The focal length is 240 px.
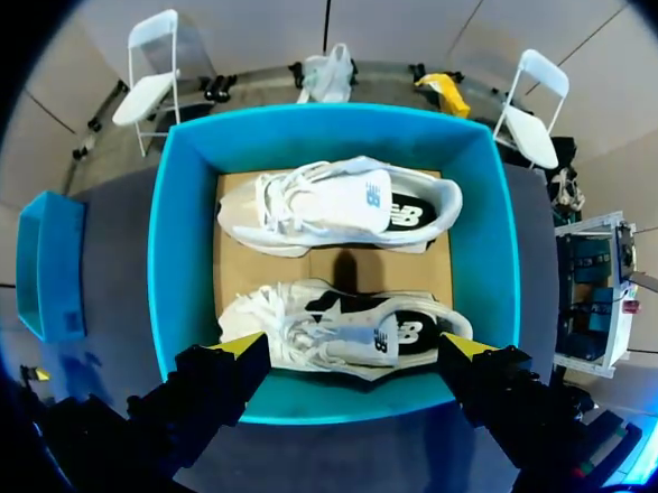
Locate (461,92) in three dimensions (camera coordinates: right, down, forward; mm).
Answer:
(966, -1196, 1308)

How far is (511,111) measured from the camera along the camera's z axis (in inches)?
32.14

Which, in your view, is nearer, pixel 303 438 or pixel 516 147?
pixel 303 438

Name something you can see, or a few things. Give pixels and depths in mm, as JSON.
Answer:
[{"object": "shoebox", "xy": [181, 244], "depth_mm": 234}]

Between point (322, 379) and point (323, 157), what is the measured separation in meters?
0.289

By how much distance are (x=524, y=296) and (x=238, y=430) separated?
0.572m

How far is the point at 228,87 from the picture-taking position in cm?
121.5

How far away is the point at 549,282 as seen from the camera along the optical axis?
33.5 centimetres

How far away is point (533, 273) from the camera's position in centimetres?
33.7

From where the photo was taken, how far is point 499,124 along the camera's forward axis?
851mm

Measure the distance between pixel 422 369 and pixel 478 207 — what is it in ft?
0.715

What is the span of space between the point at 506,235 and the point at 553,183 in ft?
4.906

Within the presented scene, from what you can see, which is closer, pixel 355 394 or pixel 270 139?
pixel 355 394

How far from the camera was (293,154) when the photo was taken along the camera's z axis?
0.293 meters

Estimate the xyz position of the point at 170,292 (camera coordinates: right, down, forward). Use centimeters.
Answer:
(-16.9, 4.7, 20.6)

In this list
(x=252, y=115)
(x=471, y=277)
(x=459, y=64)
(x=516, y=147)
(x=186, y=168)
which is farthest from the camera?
(x=459, y=64)

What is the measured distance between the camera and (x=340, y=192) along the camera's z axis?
230mm

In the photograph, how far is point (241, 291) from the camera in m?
0.312
